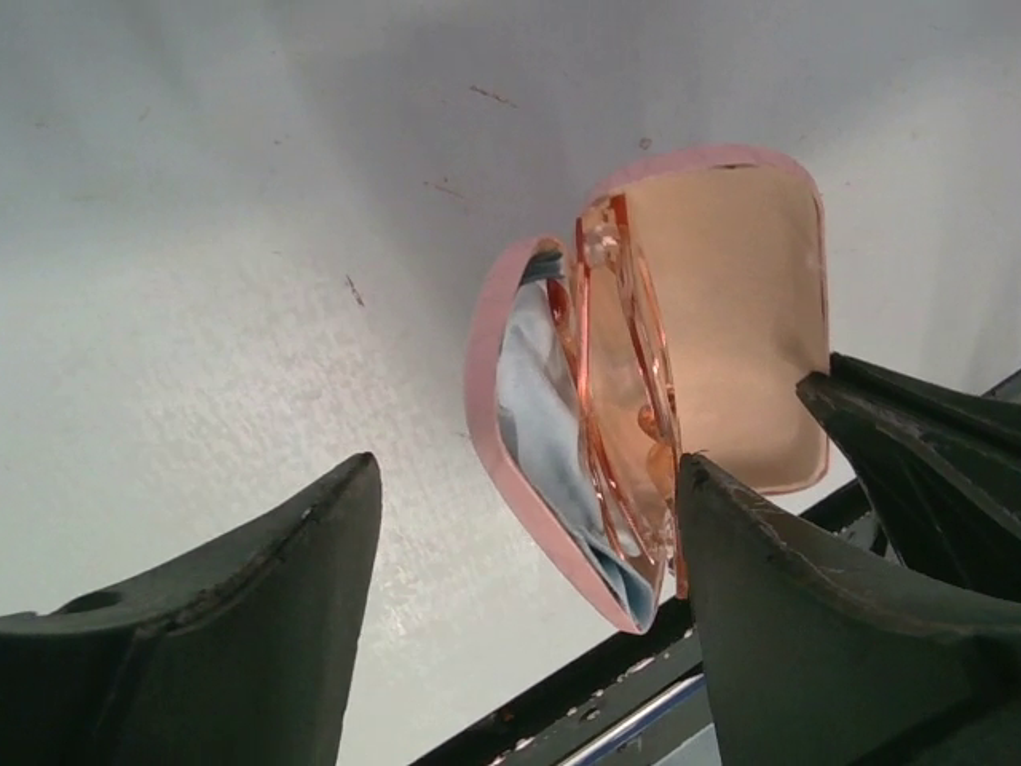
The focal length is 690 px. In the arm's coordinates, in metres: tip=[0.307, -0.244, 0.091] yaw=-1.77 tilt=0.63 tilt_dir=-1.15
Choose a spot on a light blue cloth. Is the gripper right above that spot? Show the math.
Light blue cloth: at (538, 406)
Going straight down, the gripper lands at: (502, 441)
Gap right in the picture ≈ 0.014 m
Gap up in the picture ≈ 0.001 m
Picture right, in the arm's axes = (cos(yaw), sin(yaw)) = (cos(-1.77), sin(-1.77)) = (-0.198, -0.980)
Picture up, in the arm's axes = (-sin(yaw), cos(yaw)) = (0.980, -0.198)
Move = gap right × picture right + gap up × picture up = 0.014 × (-0.198, -0.980) + 0.001 × (0.980, -0.198) = (-0.002, -0.014) m
New position = tip + move = (0.307, -0.244) + (-0.002, -0.014) = (0.305, -0.258) m
Length of the move = √((-0.002)² + (-0.014)²) = 0.014 m
Lined up (within 0.02 m)? 0.014 < 0.02, so yes
